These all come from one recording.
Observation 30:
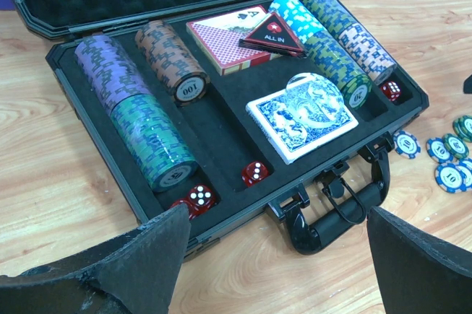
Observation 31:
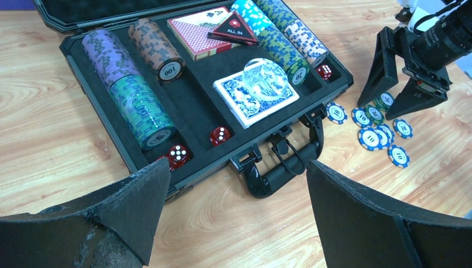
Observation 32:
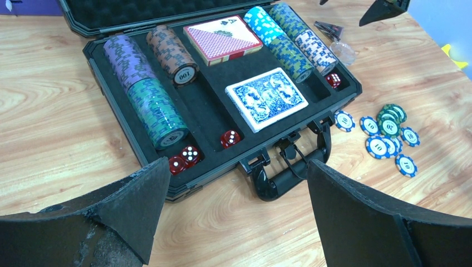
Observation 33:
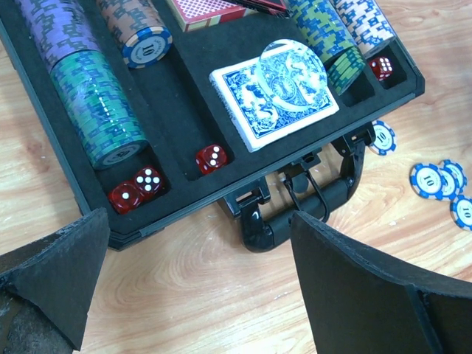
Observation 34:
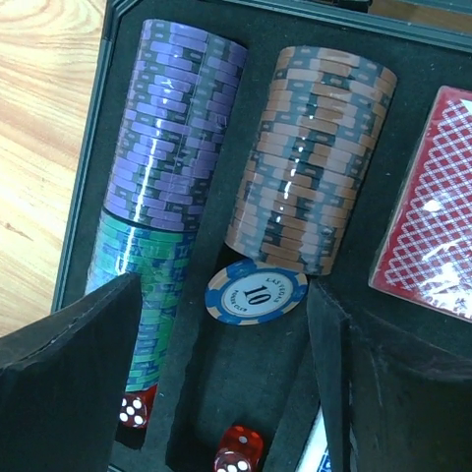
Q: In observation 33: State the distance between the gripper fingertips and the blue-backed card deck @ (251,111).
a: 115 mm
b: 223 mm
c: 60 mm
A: a
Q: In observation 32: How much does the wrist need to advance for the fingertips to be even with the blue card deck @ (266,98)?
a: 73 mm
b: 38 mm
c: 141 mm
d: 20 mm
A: c
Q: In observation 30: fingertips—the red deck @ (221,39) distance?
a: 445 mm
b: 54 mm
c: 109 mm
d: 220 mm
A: d
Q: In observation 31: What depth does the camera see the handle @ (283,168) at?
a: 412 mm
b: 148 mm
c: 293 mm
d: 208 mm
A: c
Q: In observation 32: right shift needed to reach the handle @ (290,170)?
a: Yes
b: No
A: a
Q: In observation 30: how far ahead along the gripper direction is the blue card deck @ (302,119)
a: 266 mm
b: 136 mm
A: b
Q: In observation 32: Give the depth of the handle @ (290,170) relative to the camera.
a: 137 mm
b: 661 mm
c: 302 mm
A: c
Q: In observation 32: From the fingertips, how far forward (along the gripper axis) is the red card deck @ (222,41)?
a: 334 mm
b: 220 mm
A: b
